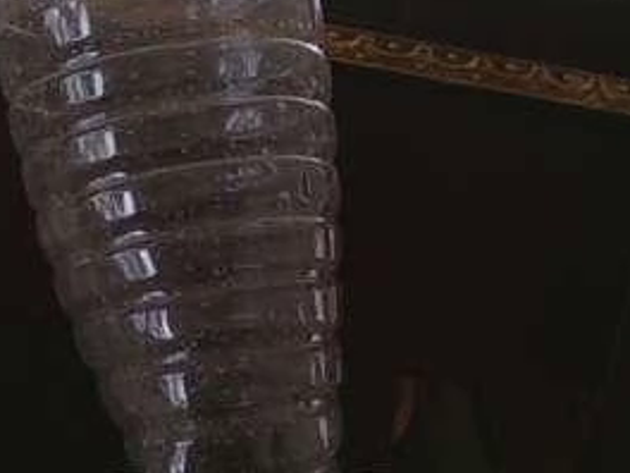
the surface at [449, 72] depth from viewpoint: 35.7 centimetres
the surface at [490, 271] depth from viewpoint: 35.7 centimetres
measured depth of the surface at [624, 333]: 37.5 centimetres
